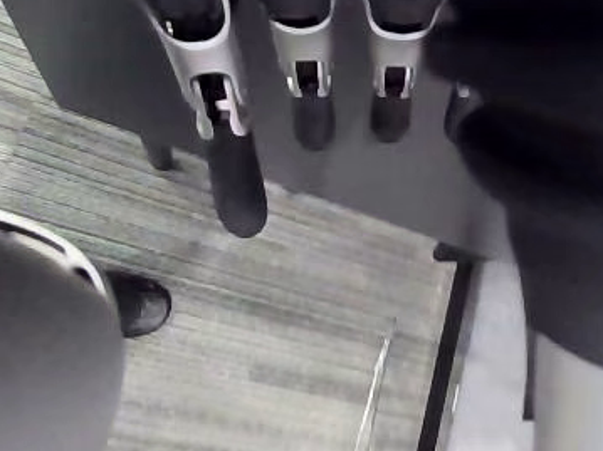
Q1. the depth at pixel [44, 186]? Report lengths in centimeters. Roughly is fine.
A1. 59 cm.

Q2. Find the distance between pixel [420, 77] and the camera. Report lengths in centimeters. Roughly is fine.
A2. 17 cm.

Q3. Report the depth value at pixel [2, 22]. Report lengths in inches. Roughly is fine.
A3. 23 in.

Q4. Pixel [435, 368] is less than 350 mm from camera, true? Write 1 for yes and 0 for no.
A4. 0

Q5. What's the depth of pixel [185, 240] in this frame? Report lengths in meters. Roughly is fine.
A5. 0.62 m.

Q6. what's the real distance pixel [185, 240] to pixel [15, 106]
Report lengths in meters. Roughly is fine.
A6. 0.22 m.

